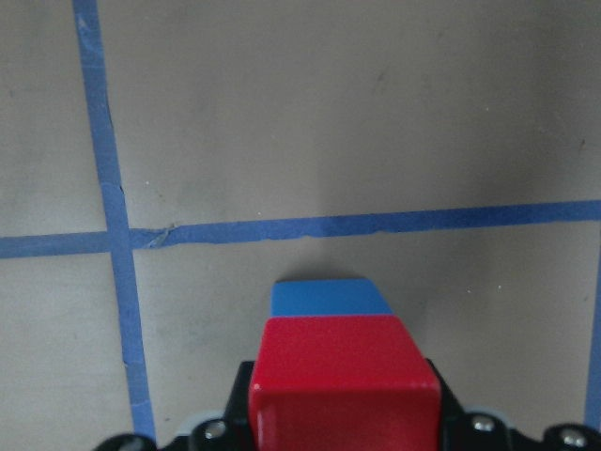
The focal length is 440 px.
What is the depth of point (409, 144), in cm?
20.2
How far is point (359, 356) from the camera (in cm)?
12.9
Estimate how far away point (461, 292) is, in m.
0.218
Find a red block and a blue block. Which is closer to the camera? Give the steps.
Red block: at (341, 382), depth ≈ 11.5 cm
Blue block: at (345, 296), depth ≈ 19.2 cm
Compare the depths: 11.5 < 19.2
Closer: red block
